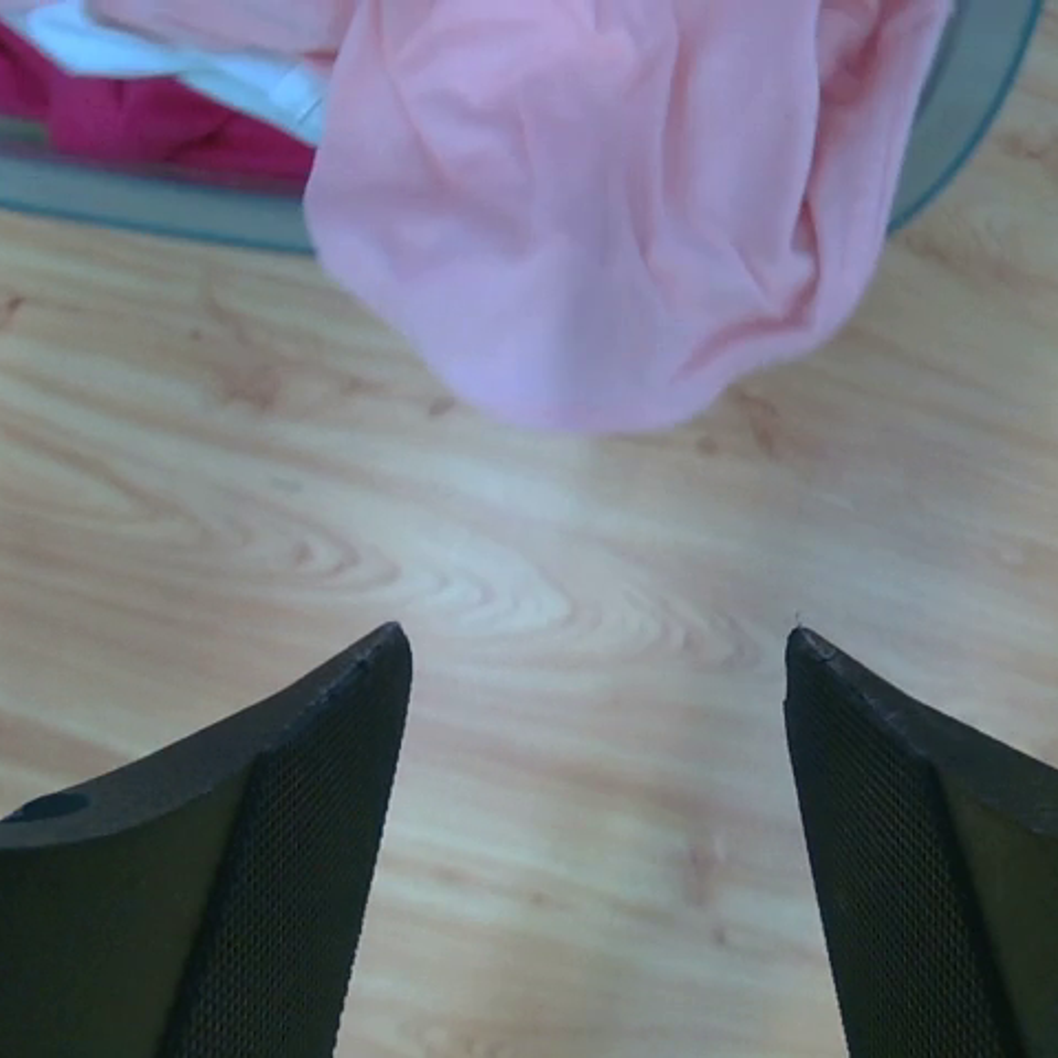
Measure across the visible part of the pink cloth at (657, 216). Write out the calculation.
True size ≈ 14.5 cm
Opposite edges: (309, 216), (887, 216)
Apparent size = 887 − 309 = 578 px
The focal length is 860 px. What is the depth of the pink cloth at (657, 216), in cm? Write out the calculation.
Distance from the camera = focal length × true size ÷ apparent size = 860 × 14.5 ÷ 578 = 21.6 cm
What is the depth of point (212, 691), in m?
0.341
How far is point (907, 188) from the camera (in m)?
0.210
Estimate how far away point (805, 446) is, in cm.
30.3
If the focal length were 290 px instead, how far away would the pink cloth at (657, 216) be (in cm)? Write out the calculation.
Distance from the camera = focal length × true size ÷ apparent size = 290 × 14.5 ÷ 578 = 7.3 cm
